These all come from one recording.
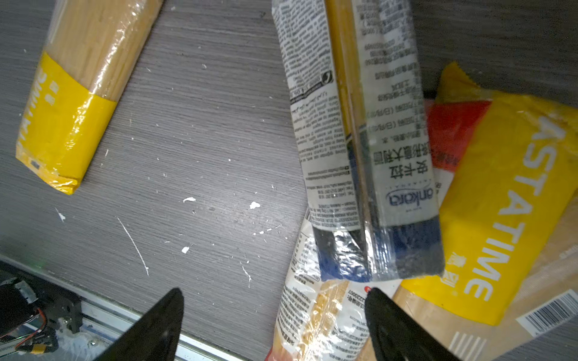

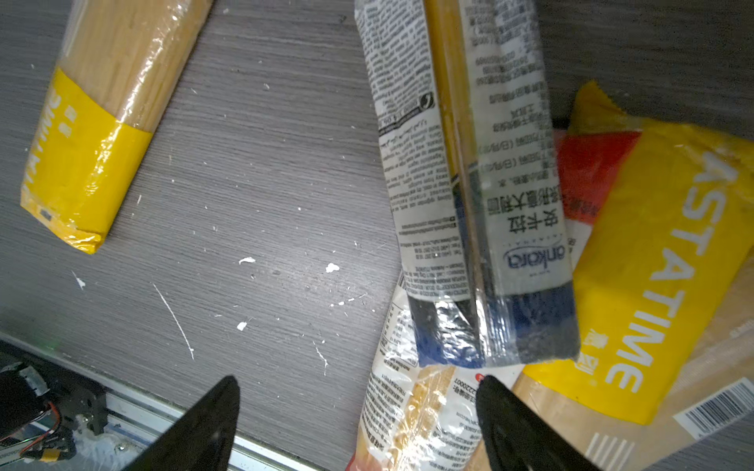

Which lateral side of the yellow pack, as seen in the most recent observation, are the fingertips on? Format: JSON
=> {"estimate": "left"}
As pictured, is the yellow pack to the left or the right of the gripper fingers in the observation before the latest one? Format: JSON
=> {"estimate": "right"}
